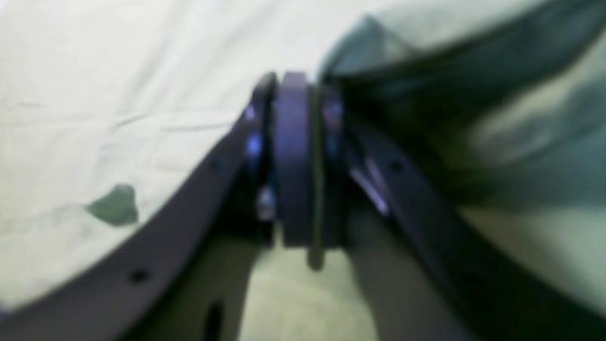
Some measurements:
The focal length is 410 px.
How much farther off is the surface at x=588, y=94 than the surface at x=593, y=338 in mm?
44 mm
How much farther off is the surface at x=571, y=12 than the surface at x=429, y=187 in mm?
21 mm
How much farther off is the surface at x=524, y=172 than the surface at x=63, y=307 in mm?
50 mm
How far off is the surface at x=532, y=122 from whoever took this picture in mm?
101 mm
